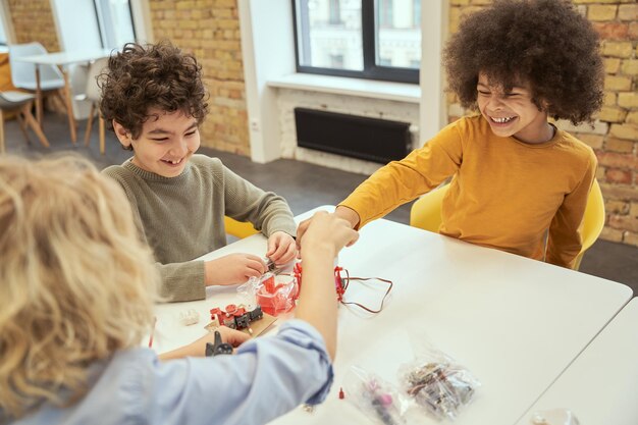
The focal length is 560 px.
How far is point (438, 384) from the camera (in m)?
0.964
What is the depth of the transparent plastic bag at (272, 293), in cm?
128.1
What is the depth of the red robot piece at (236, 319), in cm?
119.5
